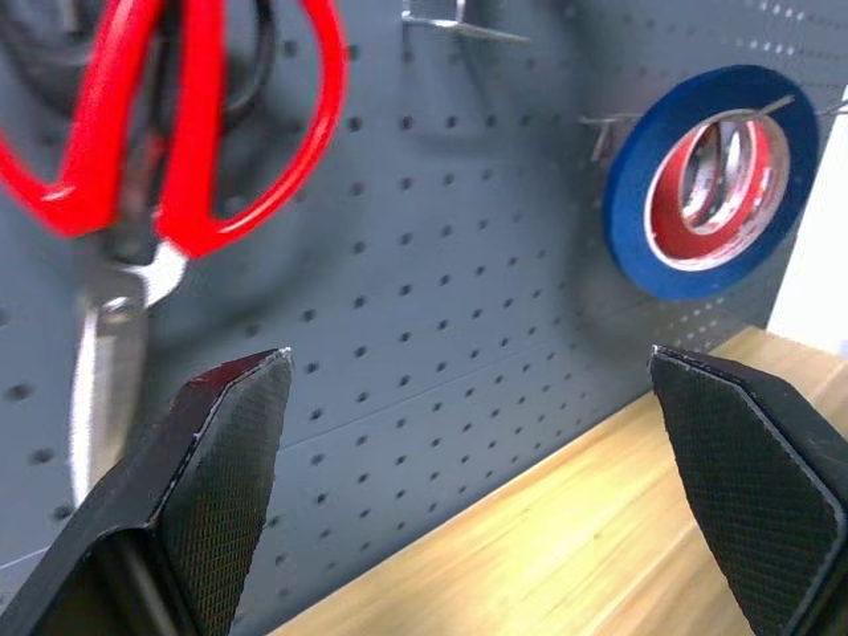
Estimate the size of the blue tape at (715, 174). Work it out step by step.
Real size ≈ 12.7 cm
Edge pixels: (621, 269), (800, 90)
Size in the image = √((800 - 621)² + (269 - 90)²) = 253 px
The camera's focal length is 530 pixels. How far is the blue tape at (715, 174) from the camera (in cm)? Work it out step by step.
Distance = focal length × real size / size in the image = 530 × 12.7 / 253 = 26.6 cm
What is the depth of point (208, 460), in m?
0.068
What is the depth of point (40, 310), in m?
0.155
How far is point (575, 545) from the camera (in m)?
0.309
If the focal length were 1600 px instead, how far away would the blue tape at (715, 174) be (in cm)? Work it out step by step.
Distance = focal length × real size / size in the image = 1600 × 12.7 / 253 = 80.3 cm
